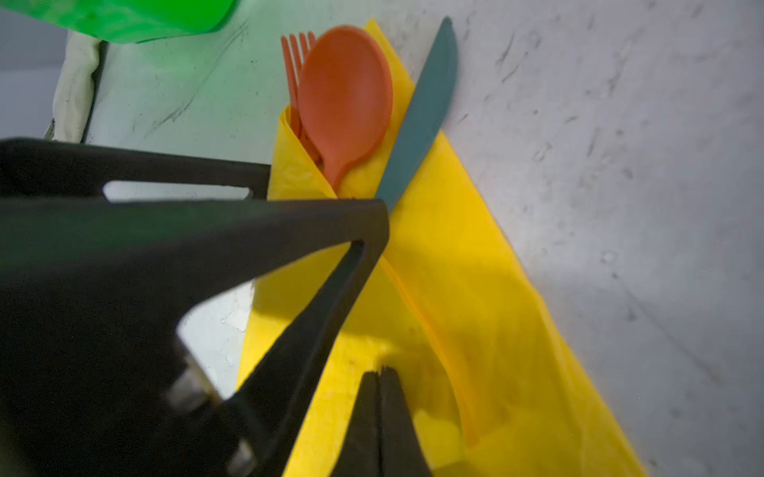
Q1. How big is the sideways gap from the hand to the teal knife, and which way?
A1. right by 0.7 inches

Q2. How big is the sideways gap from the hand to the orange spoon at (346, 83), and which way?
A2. left by 0.4 inches

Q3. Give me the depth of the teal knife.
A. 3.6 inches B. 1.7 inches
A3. A

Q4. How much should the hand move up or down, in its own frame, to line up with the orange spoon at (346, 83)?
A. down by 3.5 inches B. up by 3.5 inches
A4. B

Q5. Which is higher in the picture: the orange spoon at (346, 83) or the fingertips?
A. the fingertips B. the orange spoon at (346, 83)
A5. B

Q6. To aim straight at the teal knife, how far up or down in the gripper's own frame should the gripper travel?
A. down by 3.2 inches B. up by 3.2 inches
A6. B

